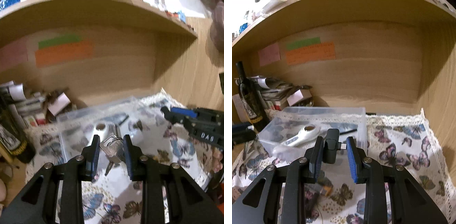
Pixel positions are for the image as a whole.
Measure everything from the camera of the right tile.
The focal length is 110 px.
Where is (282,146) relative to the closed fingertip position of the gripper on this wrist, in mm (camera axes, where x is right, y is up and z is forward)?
(-113, -31, 52)

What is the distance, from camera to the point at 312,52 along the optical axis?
12.97 inches

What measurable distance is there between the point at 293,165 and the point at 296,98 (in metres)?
0.331

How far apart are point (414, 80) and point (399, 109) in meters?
0.133

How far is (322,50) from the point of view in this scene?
0.322m

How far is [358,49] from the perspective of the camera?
1.004 ft

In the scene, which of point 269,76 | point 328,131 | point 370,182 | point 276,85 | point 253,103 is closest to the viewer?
point 370,182

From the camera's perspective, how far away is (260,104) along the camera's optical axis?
312 mm

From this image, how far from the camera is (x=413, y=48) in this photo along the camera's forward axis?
0.846 ft

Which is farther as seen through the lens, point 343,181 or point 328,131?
point 343,181

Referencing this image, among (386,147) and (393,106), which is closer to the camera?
(386,147)

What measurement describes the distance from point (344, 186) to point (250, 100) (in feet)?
1.275

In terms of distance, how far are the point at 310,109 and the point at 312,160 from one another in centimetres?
25.4

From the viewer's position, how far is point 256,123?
0.991ft

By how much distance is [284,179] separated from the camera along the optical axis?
0.059 m

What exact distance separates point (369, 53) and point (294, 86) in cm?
32.5

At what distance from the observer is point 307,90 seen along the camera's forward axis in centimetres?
39.7

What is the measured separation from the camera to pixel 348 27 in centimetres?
26.6

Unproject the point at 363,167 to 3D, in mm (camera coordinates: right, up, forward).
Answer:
(16, -43, 74)

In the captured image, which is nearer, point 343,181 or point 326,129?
point 343,181

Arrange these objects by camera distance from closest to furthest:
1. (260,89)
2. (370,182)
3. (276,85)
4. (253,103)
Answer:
1. (370,182)
2. (253,103)
3. (260,89)
4. (276,85)

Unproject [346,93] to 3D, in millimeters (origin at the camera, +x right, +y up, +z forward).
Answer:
(9, 71, 397)

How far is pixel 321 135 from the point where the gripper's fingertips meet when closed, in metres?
0.188

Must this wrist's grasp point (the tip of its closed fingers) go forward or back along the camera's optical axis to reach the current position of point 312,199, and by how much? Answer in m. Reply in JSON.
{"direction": "forward", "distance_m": 0.019}

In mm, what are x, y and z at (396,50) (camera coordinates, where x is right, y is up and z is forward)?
(178, 202, 282)

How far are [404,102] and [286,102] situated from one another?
459 mm

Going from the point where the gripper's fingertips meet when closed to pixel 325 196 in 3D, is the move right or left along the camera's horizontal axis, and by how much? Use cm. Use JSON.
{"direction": "left", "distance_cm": 2.1}
